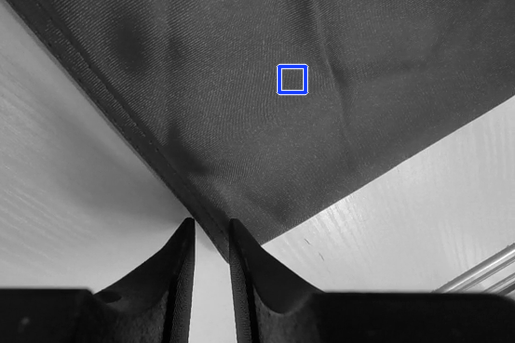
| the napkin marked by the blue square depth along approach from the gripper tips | 0.028 m. |
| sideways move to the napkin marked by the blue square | 0.029 m to the right. |
